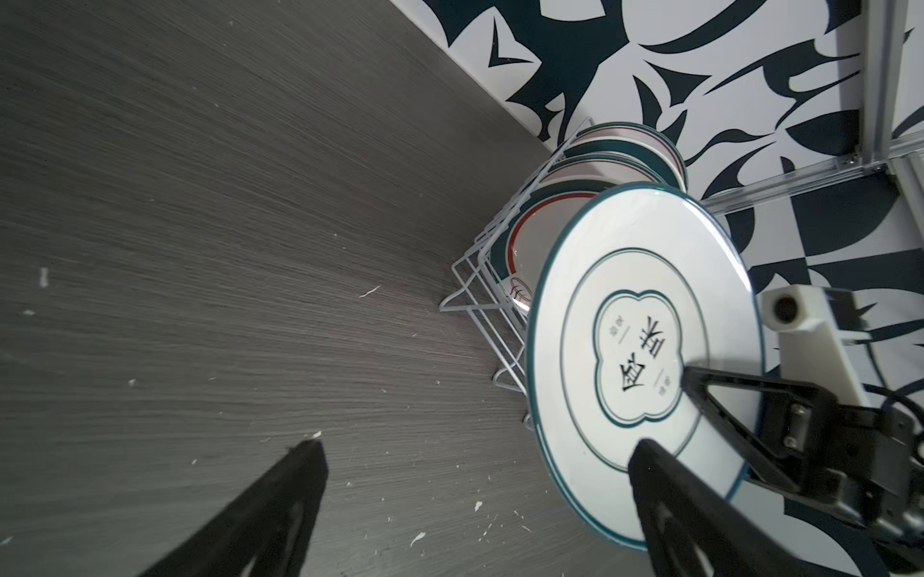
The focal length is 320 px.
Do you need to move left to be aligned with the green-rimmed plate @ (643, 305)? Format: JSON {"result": false}
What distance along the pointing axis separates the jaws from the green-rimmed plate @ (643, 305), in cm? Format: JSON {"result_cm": 11.4}
